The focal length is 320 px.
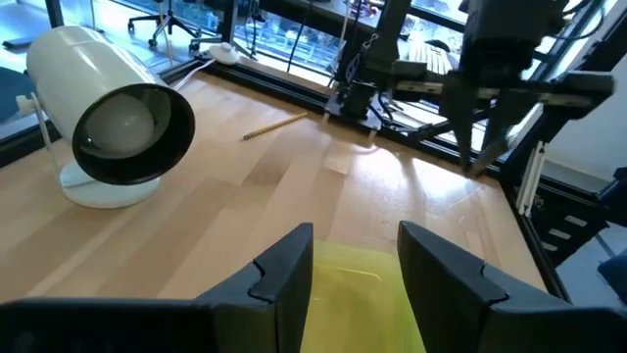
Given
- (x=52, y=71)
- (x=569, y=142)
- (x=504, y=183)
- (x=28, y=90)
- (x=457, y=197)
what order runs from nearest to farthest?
(x=52, y=71) → (x=457, y=197) → (x=504, y=183) → (x=28, y=90) → (x=569, y=142)

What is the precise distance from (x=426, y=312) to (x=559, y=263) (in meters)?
0.88

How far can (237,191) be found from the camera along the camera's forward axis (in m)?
0.44

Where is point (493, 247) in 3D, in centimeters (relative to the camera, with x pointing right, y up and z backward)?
(28.3, -10.8, -50.5)

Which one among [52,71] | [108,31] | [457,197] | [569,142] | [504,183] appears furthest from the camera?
[569,142]

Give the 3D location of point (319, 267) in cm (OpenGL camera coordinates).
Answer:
(0.4, -10.3, -37.6)

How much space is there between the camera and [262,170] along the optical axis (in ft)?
1.61

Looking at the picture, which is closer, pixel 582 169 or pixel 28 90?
pixel 28 90

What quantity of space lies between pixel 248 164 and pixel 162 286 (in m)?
0.23

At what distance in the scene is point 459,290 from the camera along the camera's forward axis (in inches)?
2.53

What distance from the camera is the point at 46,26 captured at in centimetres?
258.8

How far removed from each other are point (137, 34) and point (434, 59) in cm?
289.0

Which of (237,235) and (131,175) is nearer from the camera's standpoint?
(131,175)

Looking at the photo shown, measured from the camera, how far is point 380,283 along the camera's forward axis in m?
0.38

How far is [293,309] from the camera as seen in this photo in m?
0.07

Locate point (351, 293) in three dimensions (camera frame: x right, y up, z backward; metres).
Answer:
(0.040, -0.128, -0.359)

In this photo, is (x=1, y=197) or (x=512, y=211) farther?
(x=512, y=211)

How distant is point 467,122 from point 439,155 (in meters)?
0.42

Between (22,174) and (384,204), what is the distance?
0.47m

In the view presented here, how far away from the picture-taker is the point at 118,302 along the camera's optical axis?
1.41 inches

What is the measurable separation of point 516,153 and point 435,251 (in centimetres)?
70.5

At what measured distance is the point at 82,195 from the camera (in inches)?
13.82

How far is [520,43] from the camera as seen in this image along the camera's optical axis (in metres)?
0.26
